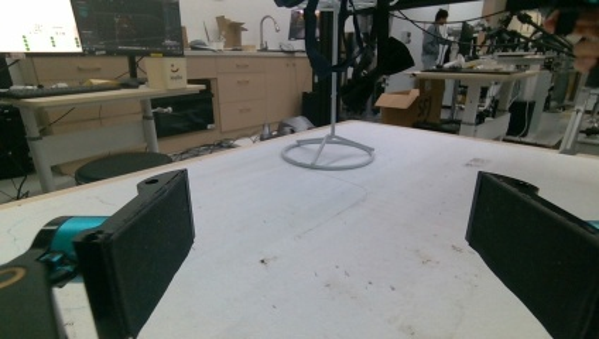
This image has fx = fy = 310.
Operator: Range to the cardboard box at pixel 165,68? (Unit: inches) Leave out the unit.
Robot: 57.2
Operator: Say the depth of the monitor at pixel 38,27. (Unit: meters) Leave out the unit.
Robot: 1.321
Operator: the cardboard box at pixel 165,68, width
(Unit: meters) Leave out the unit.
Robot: 0.177
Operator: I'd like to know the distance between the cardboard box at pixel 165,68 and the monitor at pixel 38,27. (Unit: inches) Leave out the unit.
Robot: 20.8
